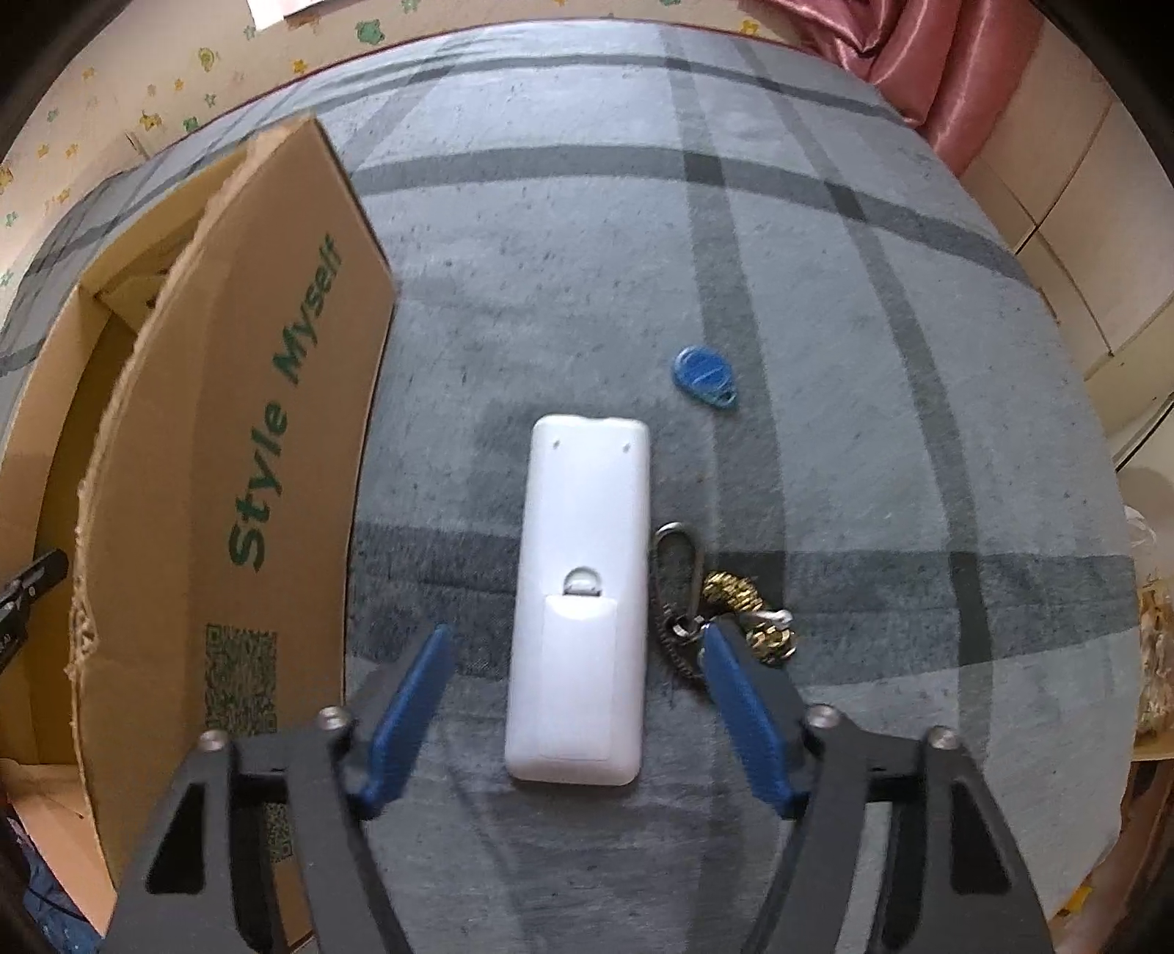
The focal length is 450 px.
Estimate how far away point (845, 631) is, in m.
0.150
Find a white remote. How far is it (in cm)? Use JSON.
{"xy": [582, 609], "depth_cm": 14.5}
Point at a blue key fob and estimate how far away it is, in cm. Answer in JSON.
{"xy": [704, 376], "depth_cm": 18.4}
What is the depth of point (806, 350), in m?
0.191
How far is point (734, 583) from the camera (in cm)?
16.0
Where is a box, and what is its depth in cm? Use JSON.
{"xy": [243, 470], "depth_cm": 10.2}
